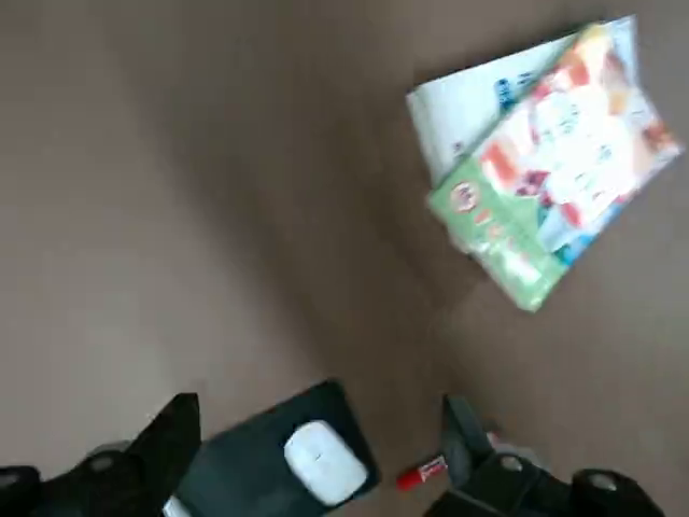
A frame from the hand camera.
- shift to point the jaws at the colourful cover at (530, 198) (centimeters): 19.4 right and 8.3 up
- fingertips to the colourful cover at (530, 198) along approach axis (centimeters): 29.1
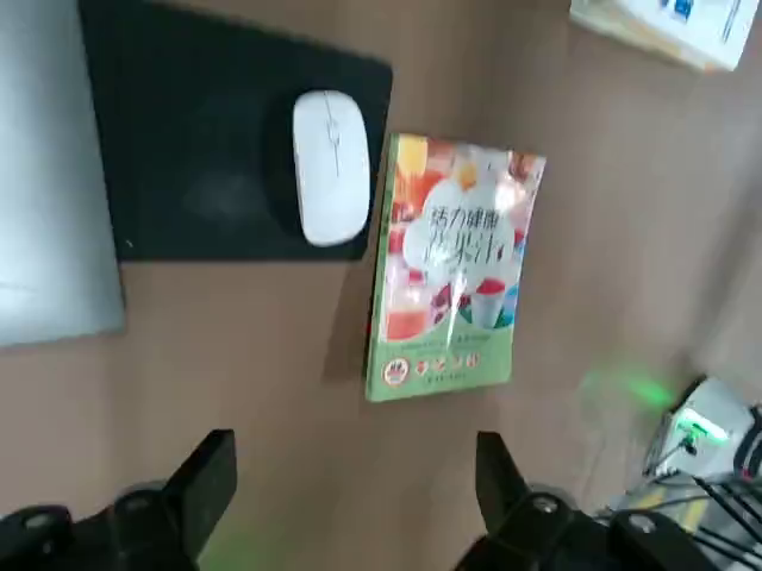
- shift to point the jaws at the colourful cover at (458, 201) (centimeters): 7.4 right and 9.9 up
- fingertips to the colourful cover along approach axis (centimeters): 28.8
